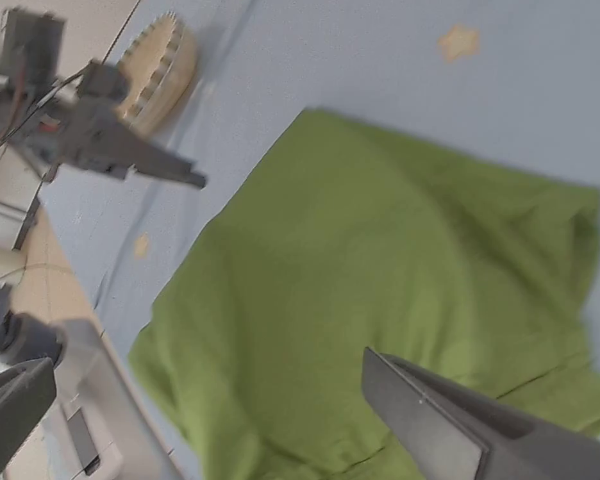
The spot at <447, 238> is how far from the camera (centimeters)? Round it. around 19 centimeters
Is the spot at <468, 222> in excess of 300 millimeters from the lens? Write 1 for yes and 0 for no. 0
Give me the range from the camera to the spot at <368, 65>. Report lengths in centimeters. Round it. around 29 centimeters
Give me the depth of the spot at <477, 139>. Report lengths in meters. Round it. around 0.22 meters
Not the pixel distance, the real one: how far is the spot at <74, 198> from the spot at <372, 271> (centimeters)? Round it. around 71 centimeters
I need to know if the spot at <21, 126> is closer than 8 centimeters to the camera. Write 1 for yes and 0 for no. 0
